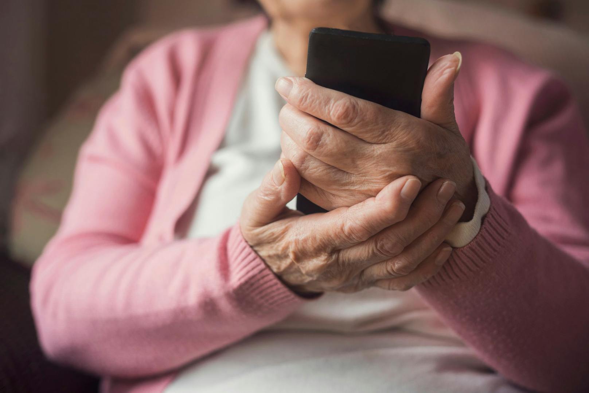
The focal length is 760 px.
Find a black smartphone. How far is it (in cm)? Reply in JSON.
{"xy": [369, 71], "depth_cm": 44.3}
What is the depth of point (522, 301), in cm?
52.4
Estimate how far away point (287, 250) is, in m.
0.492
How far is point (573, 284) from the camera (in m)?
0.544
